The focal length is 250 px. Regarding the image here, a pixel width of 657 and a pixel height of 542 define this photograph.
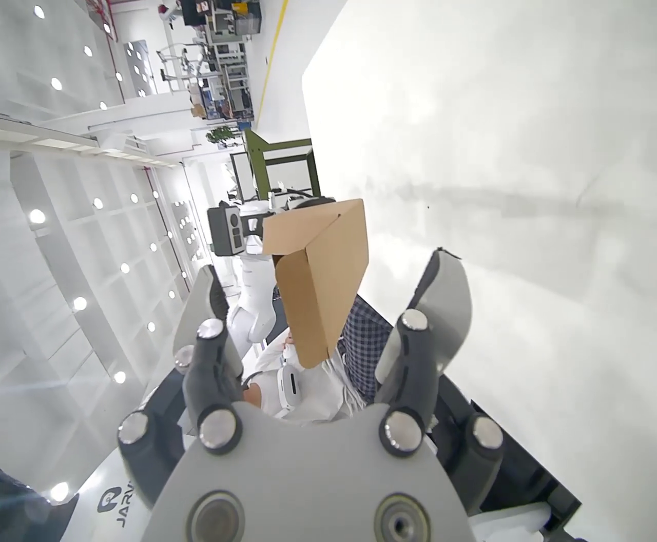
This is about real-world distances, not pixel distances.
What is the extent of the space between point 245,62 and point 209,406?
17.976ft

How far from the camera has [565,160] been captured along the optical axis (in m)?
0.167

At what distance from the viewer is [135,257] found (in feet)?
15.704

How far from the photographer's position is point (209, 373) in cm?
7.1

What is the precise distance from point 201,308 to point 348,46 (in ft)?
1.621

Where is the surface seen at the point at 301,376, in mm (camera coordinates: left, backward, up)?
(90, -927, -459)

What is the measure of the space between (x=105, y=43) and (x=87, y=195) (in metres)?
3.372

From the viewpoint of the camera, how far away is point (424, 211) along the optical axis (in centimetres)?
34.3

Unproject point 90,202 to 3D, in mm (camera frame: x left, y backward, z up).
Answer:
(4034, -3986, 927)

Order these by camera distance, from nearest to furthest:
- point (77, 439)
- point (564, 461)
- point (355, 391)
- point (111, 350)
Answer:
point (564, 461) < point (355, 391) < point (77, 439) < point (111, 350)

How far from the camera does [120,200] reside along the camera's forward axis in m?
4.760

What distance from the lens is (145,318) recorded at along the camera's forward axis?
15.062 feet

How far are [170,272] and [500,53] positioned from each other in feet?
22.708

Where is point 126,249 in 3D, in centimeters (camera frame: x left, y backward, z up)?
(384.3, -459.0, 14.1)

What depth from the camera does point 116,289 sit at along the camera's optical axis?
4.092 metres

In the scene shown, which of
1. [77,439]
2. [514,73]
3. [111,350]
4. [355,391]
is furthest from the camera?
[111,350]

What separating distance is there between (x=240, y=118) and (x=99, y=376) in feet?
16.176

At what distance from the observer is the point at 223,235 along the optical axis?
0.321m

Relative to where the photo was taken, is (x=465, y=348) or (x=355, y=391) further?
(x=355, y=391)

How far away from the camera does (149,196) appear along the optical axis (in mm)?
5762

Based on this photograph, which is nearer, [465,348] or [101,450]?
[465,348]

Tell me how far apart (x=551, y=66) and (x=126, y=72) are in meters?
7.099

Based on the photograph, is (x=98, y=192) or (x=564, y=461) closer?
(x=564, y=461)
